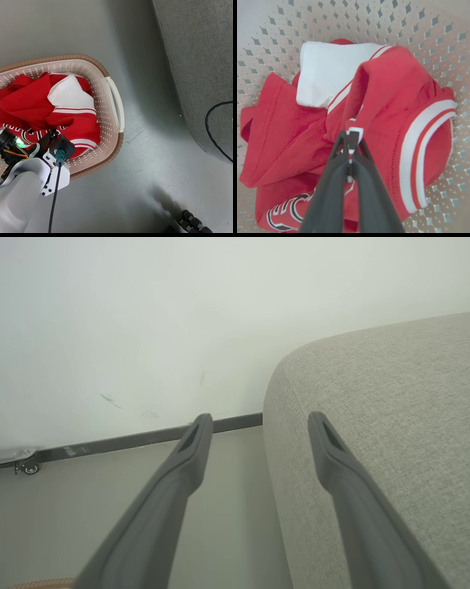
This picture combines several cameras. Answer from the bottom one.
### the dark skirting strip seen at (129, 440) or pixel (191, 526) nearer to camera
Pixel (191, 526) is nearer the lens.

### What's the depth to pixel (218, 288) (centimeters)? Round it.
It's about 55cm away.

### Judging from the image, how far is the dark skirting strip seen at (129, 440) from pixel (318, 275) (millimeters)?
I'd say 712mm.

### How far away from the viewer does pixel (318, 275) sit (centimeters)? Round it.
Approximately 54cm.

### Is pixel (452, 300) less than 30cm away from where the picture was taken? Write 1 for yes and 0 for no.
0

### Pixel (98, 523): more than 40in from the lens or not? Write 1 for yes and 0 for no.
0

